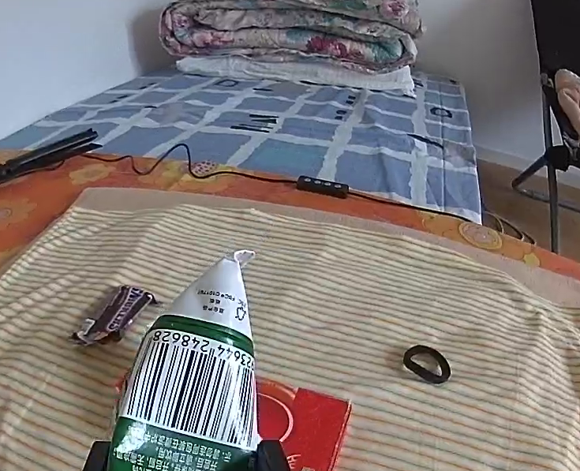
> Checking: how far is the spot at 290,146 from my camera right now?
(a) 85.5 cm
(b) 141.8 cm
a
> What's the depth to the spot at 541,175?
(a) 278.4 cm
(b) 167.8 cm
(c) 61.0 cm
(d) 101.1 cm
b
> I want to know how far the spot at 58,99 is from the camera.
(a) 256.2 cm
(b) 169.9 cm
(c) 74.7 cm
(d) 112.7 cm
d
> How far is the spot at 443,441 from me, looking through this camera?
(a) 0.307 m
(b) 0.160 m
a
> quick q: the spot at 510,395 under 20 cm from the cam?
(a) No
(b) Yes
a
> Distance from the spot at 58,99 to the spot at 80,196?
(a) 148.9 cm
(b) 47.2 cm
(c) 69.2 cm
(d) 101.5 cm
c
